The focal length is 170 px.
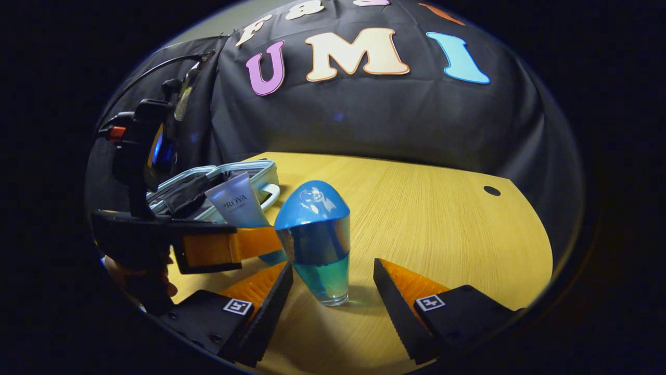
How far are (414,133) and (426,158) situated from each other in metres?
0.106

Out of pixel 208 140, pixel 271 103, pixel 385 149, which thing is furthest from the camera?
pixel 208 140

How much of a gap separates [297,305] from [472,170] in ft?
2.114

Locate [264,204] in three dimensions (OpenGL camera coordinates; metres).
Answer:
(-0.120, -0.024, -0.268)

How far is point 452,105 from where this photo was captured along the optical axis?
35.4cm

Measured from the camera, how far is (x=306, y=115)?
587mm

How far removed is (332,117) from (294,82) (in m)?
0.252

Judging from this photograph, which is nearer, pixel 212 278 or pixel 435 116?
pixel 212 278

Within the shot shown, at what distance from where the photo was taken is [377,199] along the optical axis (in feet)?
1.088

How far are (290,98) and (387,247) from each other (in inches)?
27.02

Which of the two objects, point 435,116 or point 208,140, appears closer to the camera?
point 435,116

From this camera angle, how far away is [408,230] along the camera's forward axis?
0.780ft

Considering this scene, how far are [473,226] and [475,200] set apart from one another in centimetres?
11.2

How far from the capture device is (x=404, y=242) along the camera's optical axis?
0.217 metres

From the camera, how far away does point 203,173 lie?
0.444 m

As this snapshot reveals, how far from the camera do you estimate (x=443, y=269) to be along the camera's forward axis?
15.9 cm

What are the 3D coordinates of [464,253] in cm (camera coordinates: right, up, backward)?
(18.9, -9.9, -16.9)

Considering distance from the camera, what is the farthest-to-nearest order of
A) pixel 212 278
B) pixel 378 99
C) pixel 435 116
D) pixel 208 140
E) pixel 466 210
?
1. pixel 208 140
2. pixel 378 99
3. pixel 435 116
4. pixel 466 210
5. pixel 212 278

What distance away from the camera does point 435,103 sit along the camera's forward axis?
37.9 centimetres

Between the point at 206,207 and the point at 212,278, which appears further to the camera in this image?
the point at 206,207

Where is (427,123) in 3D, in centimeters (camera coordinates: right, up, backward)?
(30.0, 25.1, -42.8)

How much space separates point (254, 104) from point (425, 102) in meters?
0.748

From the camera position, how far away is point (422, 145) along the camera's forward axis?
47.6cm
